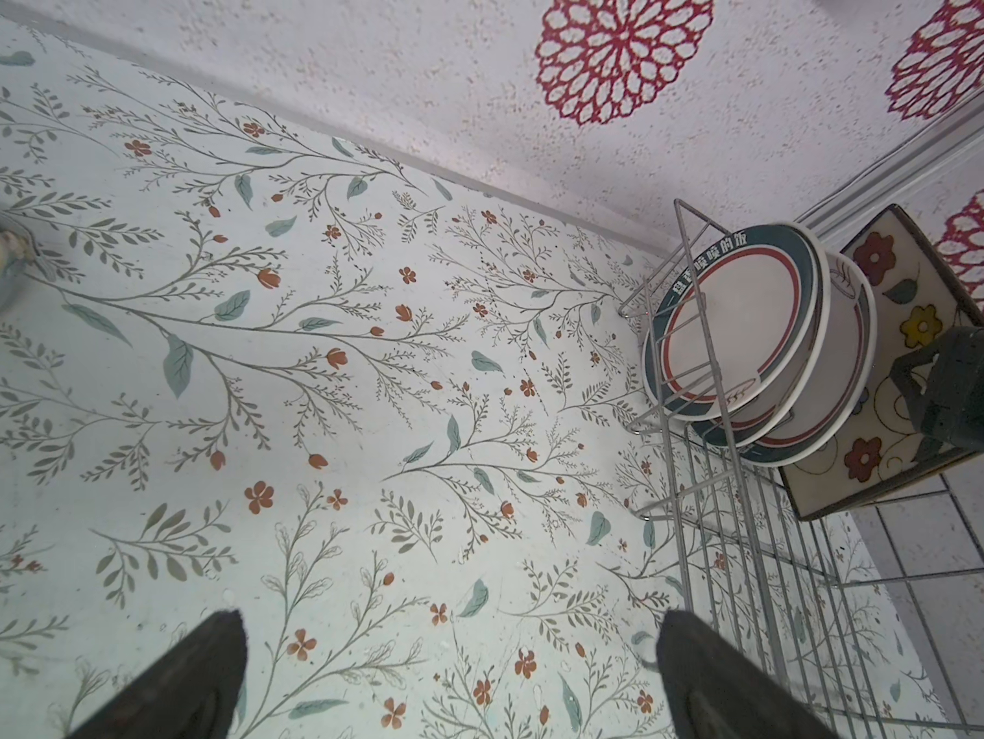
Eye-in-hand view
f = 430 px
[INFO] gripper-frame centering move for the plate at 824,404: Right by 32 cm and down by 9 cm.
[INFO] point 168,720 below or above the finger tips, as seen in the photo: Below.
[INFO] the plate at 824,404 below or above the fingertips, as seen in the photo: Above.
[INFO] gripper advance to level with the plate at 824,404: 26 cm.
